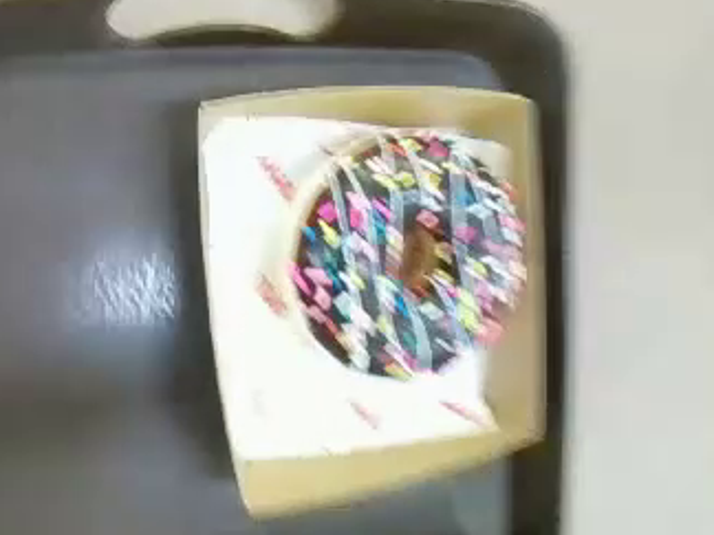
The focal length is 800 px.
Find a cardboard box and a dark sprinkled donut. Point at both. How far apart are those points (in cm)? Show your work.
Cardboard box: pixel (291, 483), depth: about 28.8 cm
Dark sprinkled donut: pixel (408, 252), depth: about 28.4 cm
Gap across the image: about 9.5 cm
Depth gap = 28.8 - 28.4 = 0.4 cm
Straight-line distance = sqrt(gap across the image^2 + depth gap^2) = sqrt(9.5^2 + 0.4^2) = 9.5 cm
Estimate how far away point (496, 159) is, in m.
0.303
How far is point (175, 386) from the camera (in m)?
0.291
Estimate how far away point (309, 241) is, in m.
0.269
